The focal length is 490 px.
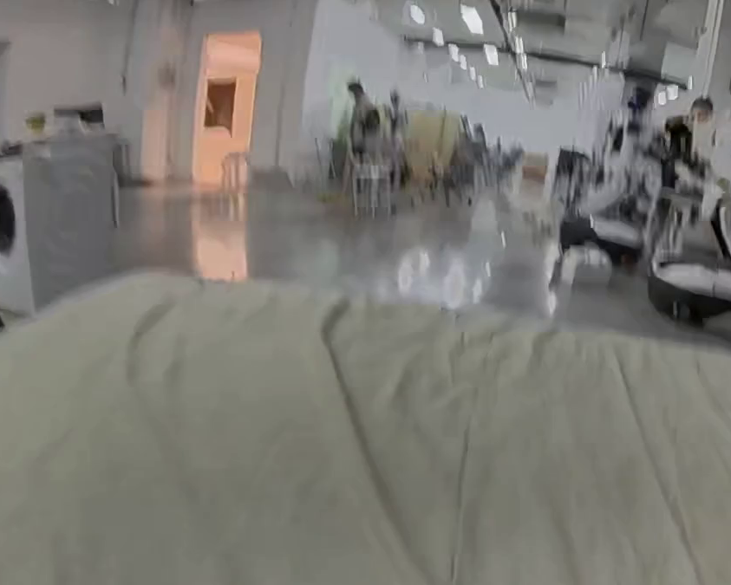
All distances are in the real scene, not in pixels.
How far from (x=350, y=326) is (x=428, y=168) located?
6017mm

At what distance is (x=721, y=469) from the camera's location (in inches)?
17.35

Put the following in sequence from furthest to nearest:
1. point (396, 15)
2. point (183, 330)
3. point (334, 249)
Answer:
1. point (396, 15)
2. point (334, 249)
3. point (183, 330)

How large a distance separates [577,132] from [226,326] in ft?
22.314

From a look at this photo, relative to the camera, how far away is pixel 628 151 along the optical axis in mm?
3405

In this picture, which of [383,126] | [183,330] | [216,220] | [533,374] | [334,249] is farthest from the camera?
[383,126]

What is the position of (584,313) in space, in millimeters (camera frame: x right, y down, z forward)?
(1230, 96, 2607)

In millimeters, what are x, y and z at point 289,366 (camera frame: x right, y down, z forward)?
(-107, 98, 685)

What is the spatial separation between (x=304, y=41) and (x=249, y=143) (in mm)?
1581

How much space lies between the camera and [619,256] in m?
3.555

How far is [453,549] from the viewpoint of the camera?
1.173ft

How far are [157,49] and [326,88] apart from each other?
102.91 inches

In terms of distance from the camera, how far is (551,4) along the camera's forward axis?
6367 mm

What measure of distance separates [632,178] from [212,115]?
5.760 metres

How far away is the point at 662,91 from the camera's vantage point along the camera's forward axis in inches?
229.16

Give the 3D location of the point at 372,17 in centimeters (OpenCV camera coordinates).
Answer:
(-16.2, -411.3, 688.8)

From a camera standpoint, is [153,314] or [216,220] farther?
[216,220]

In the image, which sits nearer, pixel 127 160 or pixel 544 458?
pixel 544 458

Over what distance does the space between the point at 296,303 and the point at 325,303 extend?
0.056 m

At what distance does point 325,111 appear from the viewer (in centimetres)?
677.5

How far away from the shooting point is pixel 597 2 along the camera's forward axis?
6.069 metres

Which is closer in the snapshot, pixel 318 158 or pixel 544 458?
pixel 544 458

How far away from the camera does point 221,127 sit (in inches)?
273.11
